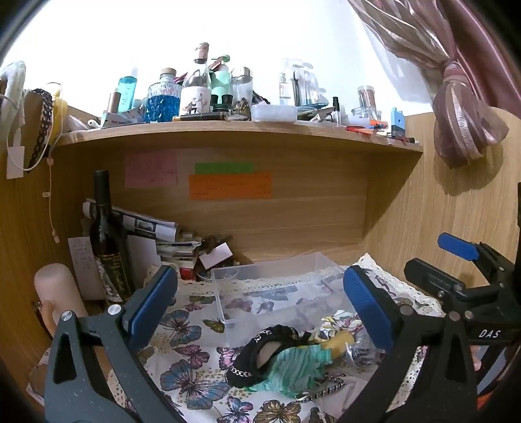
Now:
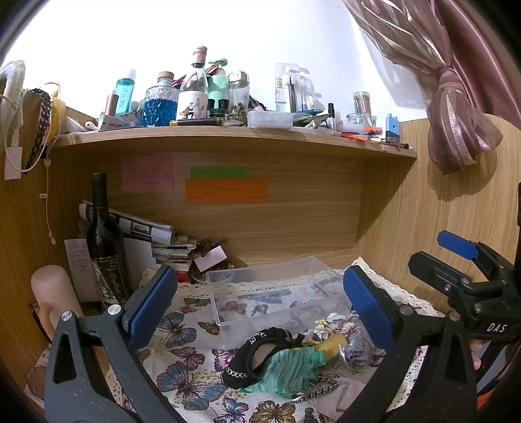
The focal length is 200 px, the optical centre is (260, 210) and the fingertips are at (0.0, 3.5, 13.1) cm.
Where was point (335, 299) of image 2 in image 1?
[341, 296]
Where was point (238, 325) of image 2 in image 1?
[243, 323]
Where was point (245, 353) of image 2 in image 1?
[250, 352]
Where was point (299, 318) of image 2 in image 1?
[305, 315]
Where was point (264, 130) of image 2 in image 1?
[269, 124]
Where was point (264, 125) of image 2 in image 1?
[268, 119]
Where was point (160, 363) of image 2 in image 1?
[163, 362]
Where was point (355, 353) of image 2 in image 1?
[362, 351]
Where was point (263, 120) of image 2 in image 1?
[268, 114]
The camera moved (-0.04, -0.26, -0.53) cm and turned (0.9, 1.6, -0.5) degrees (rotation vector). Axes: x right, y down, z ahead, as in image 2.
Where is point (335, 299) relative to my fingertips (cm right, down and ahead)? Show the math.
In image 1: (341, 296)
Lens distortion: too large to triangulate
Estimated depth ≈ 31.4 cm
Right of the camera ≈ 13.4 cm
Down from the camera ≈ 15.9 cm
From the fingertips = (right, down, depth) − fingertips = (13.4, 15.9, 31.4) − (0.0, 3.5, 13.1) = (13.4, 12.4, 18.3) cm
Between the fingers? no
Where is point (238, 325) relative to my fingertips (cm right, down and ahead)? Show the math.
In image 1: (243, 323)
Lens distortion: too large to triangulate
Estimated depth ≈ 25.6 cm
Right of the camera ≈ -3.1 cm
Down from the camera ≈ 16.9 cm
From the fingertips = (right, down, depth) − fingertips = (-3.1, 16.9, 25.6) − (0.0, 3.5, 13.1) = (-3.1, 13.4, 12.5) cm
Between the fingers? no
